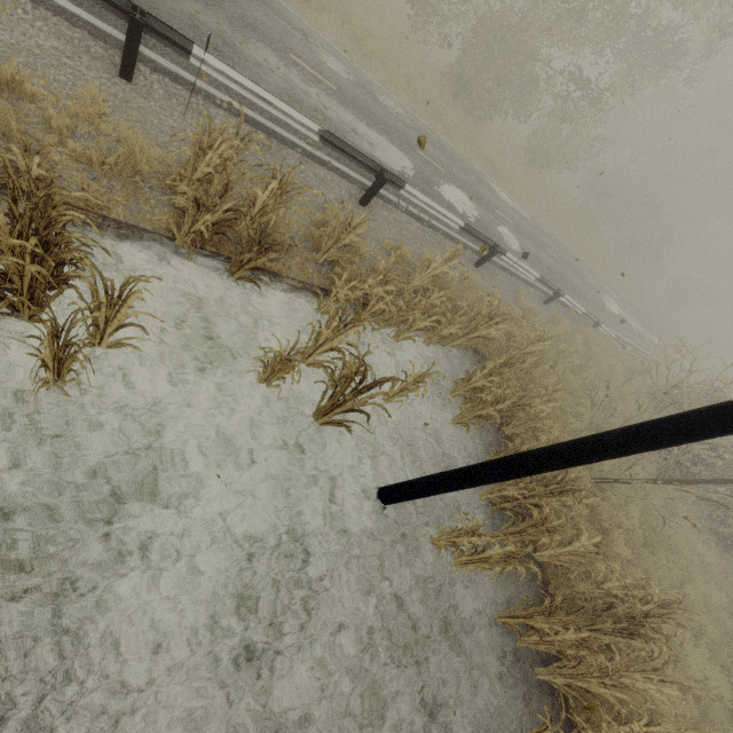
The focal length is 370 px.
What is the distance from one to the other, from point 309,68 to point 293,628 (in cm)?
1291

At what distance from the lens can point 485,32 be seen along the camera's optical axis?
63.3 feet

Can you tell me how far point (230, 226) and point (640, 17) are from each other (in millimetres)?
22978

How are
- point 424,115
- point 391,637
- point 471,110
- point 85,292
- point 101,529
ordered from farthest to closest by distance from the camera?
point 471,110
point 424,115
point 391,637
point 85,292
point 101,529

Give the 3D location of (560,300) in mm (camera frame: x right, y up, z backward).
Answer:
(9005, 3055, -17000)

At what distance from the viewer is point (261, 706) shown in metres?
3.78

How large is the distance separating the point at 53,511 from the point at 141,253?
3.43 metres

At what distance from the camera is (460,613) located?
581cm

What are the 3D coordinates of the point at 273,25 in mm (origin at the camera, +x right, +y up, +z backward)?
(-2551, 9311, -10016)

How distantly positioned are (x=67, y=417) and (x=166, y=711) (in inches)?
118

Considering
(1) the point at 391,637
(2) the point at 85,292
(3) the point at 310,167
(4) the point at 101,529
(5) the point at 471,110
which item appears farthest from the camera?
(5) the point at 471,110

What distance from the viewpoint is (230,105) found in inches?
287

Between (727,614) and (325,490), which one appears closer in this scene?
(325,490)

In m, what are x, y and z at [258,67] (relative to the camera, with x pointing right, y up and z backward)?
(-2.51, 6.93, -8.48)

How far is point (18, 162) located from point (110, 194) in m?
1.17

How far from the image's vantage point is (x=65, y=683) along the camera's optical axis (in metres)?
3.07

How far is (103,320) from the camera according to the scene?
3.81m

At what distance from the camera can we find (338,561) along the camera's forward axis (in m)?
4.98

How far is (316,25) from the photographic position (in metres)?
13.0

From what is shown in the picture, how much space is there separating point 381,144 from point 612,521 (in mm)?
12277

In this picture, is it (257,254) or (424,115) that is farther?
(424,115)

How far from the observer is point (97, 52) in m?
5.85

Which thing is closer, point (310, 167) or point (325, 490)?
point (325, 490)
